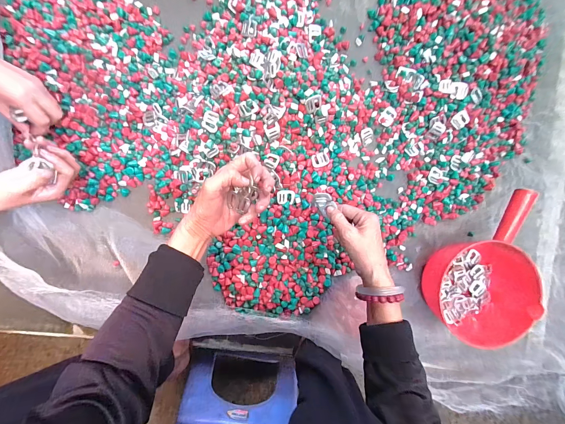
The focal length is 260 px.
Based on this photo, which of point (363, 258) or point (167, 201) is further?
point (167, 201)

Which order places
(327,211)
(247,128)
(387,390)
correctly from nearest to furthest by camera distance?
(387,390)
(327,211)
(247,128)

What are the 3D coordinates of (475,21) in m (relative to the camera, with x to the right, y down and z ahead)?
(0.345, -0.340, 0.471)

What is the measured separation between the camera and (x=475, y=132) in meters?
0.511

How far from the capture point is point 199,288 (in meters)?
0.479

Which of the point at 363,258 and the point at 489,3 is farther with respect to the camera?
the point at 489,3

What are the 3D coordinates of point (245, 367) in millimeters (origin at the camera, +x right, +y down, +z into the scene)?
(-96, 408, 693)

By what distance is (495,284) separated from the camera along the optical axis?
525mm

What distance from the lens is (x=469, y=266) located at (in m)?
0.533

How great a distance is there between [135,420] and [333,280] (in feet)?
1.164

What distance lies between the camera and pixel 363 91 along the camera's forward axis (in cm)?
51.8

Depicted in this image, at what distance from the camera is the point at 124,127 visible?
0.491 m

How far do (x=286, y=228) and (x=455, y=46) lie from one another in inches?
17.76

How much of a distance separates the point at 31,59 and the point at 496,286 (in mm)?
935

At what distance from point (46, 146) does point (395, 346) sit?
21.58 inches

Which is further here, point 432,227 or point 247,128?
point 432,227

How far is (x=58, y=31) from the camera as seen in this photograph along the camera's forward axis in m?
0.453

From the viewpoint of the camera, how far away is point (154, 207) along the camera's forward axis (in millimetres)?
506

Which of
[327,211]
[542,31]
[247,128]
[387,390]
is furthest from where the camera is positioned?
[542,31]

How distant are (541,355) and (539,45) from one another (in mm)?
624

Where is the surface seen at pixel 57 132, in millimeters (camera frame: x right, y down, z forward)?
(-390, -138, 456)

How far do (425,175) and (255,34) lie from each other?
416mm

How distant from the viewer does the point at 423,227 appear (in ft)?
1.716
